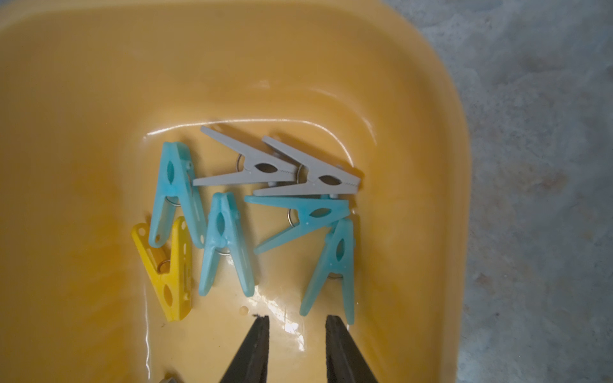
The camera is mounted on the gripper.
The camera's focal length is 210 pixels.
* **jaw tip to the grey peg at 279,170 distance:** 0.068m
